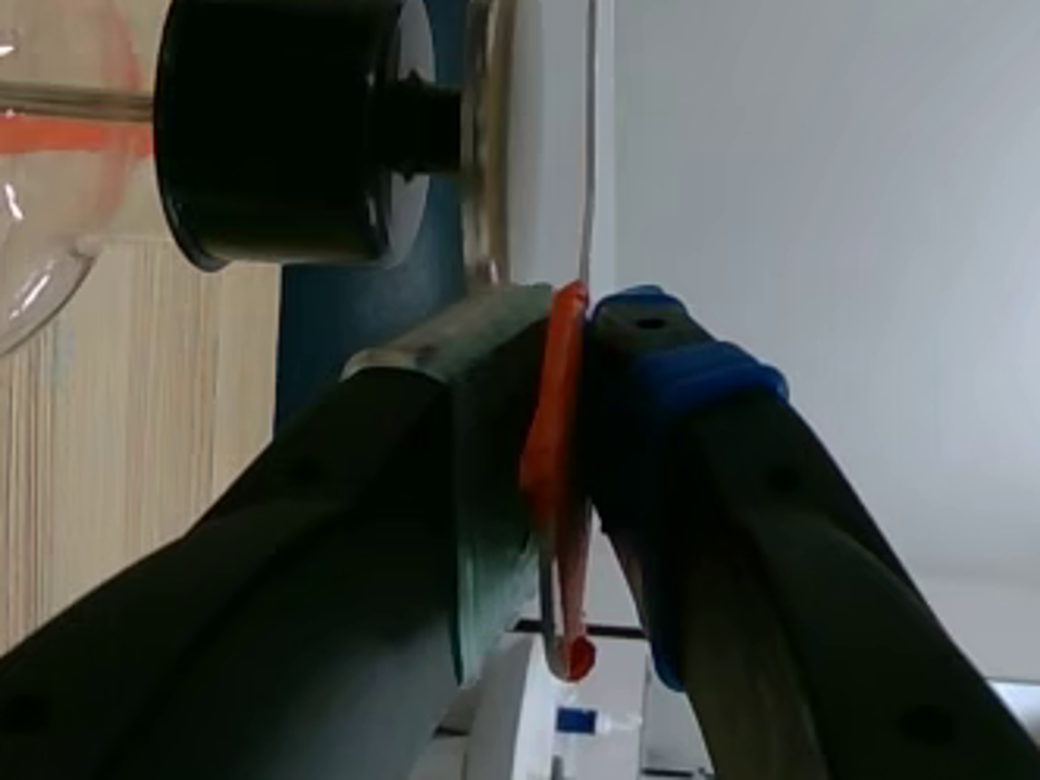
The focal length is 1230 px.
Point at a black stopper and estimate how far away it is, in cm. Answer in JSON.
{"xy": [305, 130], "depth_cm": 13.8}
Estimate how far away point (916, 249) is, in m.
1.61
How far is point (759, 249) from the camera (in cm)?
163.5
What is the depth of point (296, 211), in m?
0.14
